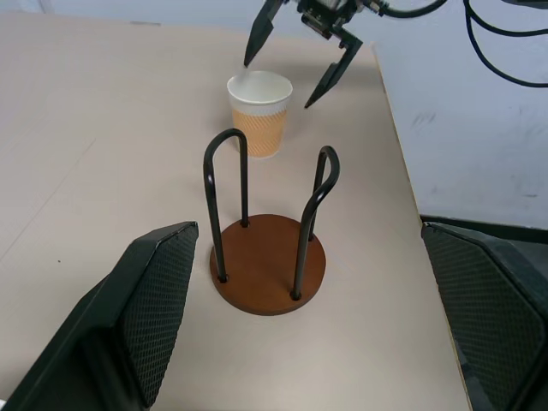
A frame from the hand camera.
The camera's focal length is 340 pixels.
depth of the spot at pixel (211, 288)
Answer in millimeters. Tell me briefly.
Approximately 300 millimetres.

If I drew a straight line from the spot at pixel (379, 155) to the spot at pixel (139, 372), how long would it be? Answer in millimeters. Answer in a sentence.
It's about 419 millimetres.

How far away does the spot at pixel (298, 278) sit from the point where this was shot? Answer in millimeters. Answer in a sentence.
The camera is 261 millimetres from the spot at pixel (298, 278).

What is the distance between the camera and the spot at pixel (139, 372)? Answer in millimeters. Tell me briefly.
Approximately 66 millimetres.

